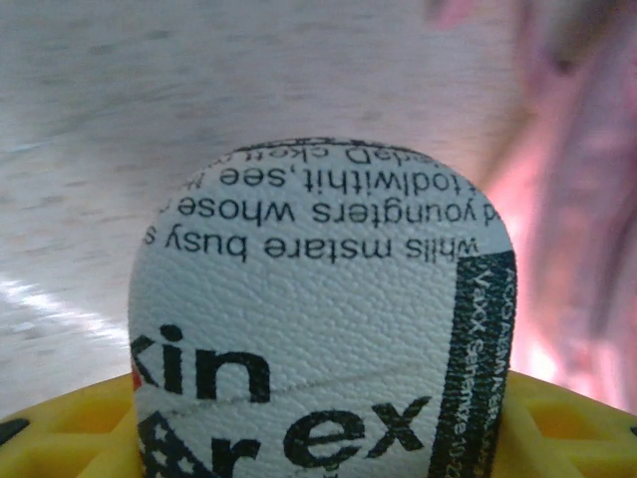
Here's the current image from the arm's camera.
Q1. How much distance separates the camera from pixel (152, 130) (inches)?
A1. roughly 5.5 inches

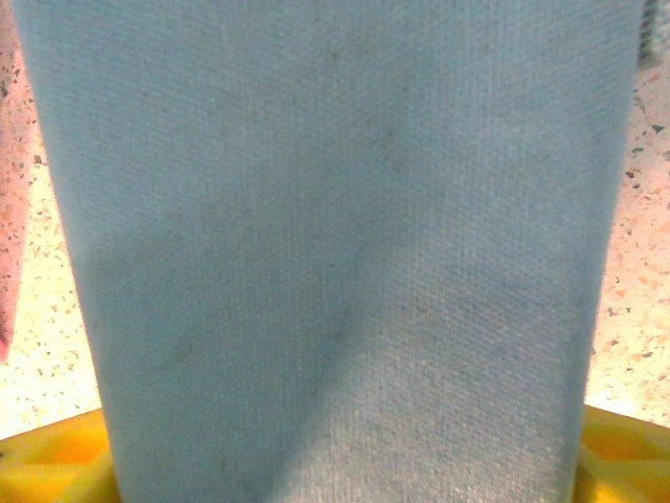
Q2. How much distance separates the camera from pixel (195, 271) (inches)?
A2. roughly 2.0 inches

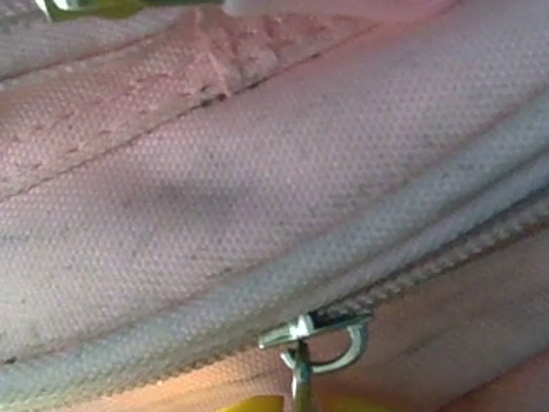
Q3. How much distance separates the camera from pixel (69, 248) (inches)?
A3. roughly 3.2 inches

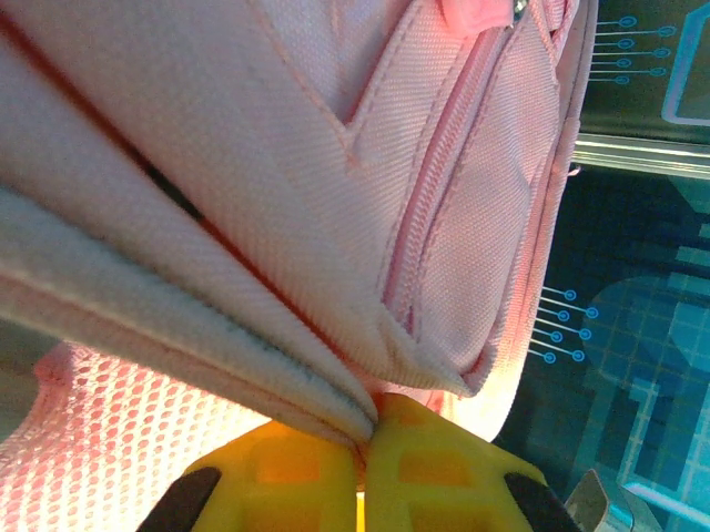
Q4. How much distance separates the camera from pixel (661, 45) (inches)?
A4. roughly 19.9 inches

